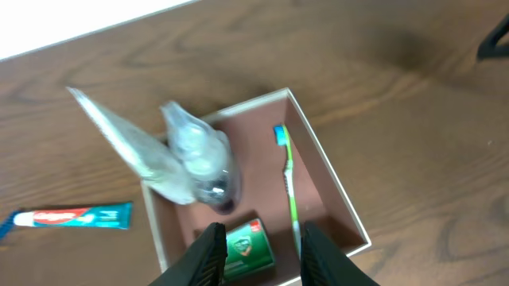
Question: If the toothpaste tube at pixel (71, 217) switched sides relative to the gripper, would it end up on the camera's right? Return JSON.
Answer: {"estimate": "yes"}

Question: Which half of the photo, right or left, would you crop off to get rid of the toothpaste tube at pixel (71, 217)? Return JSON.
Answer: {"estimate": "left"}

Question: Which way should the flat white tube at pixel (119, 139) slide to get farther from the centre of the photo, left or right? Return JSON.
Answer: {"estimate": "left"}

